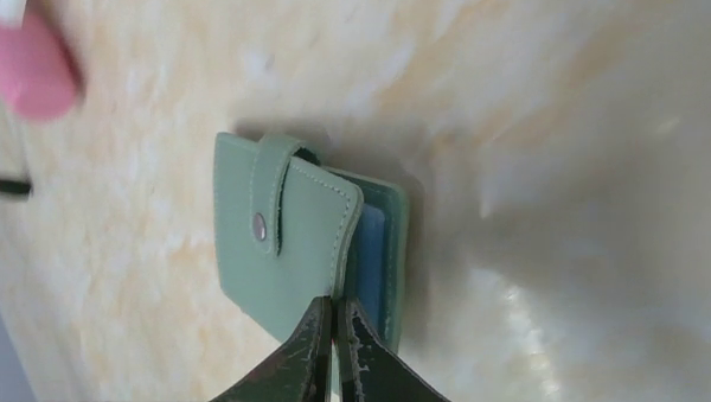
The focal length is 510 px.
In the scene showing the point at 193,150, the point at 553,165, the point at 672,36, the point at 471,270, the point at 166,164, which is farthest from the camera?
the point at 166,164

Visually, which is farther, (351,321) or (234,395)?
(351,321)

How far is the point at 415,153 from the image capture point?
6.31 inches

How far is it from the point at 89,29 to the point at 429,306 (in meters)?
0.253

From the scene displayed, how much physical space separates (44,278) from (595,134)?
0.534 metres

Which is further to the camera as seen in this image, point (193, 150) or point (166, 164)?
point (166, 164)

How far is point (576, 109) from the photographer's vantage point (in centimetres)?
12.5

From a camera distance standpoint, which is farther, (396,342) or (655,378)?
(396,342)

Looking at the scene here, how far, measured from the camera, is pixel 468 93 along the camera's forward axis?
144 mm

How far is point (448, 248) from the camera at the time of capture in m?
0.160

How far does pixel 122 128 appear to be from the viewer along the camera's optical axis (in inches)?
11.68

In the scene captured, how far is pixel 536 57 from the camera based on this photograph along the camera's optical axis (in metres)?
0.129

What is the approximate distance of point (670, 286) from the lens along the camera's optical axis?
119 mm

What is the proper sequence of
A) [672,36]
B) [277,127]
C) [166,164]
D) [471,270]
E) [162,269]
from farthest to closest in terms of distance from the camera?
1. [162,269]
2. [166,164]
3. [277,127]
4. [471,270]
5. [672,36]

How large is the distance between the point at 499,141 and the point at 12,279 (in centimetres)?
65.1

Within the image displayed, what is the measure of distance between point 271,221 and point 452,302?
0.064m

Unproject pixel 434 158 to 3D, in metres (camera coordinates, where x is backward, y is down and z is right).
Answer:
(-0.156, -0.013, 0.024)

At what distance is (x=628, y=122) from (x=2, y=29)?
32.7 cm

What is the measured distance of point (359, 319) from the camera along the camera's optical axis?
4.65 inches

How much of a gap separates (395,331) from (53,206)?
365mm

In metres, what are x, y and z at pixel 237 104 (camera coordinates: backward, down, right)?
(-0.217, -0.040, -0.049)

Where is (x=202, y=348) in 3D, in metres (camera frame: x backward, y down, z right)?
(-0.296, 0.087, -0.091)

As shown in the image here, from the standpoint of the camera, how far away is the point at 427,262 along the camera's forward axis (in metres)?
0.167
